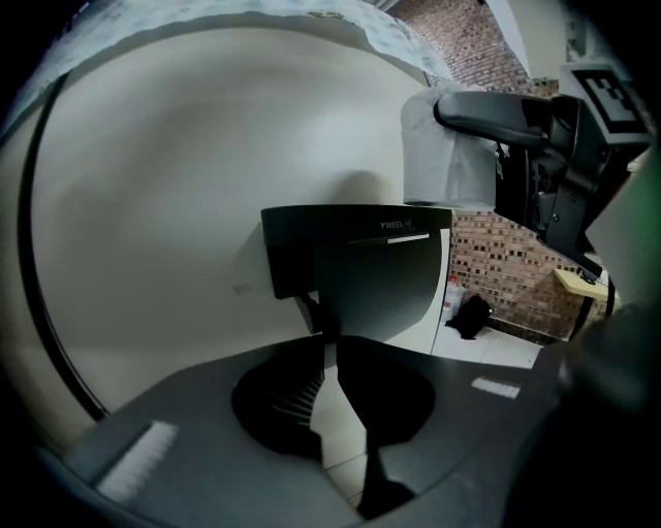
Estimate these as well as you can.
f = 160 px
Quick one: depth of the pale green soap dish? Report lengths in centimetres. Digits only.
not found
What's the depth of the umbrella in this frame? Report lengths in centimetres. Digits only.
not found
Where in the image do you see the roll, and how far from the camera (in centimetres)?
[439, 155], 9.4cm
